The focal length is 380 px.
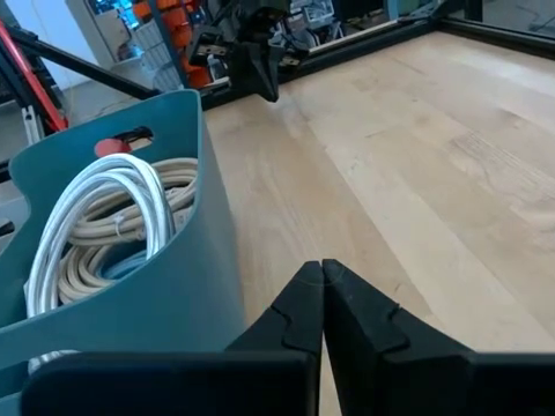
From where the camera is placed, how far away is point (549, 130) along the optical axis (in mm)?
336

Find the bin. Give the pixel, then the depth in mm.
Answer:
[171,283], 161 mm

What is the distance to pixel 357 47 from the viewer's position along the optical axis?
68.6 cm

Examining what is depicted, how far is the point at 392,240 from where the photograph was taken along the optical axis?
280 millimetres

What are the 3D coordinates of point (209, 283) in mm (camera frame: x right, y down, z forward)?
(-33, 37, 184)

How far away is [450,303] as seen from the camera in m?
0.223

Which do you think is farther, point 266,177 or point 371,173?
point 266,177

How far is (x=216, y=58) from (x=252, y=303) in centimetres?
37.4

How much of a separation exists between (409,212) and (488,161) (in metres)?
0.094

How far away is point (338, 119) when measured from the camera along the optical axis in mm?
489

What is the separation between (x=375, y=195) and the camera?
332 millimetres

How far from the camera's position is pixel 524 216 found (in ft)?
0.858

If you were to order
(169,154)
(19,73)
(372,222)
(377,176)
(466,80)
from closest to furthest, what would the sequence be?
(372,222) < (377,176) < (169,154) < (466,80) < (19,73)

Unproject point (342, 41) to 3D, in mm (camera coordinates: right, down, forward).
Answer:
(130, -331, 743)

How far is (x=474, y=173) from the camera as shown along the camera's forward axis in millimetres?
317

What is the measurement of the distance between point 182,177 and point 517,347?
296 millimetres

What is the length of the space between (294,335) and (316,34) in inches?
95.34

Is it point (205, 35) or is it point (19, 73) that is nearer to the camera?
point (205, 35)
